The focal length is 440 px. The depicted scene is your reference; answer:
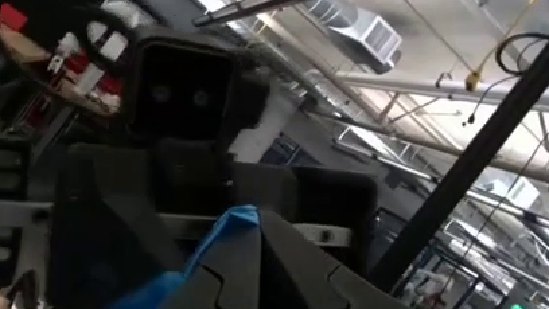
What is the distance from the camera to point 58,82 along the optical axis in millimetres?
2361

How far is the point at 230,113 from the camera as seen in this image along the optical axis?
0.680 ft

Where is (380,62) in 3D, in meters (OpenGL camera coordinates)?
(0.946, 0.841, -4.121)

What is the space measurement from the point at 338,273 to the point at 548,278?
577.3 cm

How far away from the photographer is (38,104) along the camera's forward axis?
335.2 centimetres

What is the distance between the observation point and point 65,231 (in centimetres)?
14.5

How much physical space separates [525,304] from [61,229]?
5.742 metres

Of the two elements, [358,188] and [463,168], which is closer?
[358,188]

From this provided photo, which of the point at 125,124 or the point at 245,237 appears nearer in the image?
the point at 245,237

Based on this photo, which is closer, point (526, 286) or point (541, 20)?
point (541, 20)

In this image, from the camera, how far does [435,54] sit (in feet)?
13.627

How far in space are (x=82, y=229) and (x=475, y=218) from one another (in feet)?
17.851

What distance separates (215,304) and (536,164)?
4.625m

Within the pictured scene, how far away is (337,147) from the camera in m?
5.369

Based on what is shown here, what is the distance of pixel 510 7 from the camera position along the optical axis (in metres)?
3.108

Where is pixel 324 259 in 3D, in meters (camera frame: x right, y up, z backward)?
(0.009, -0.019, -0.079)

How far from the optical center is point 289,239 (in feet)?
0.289
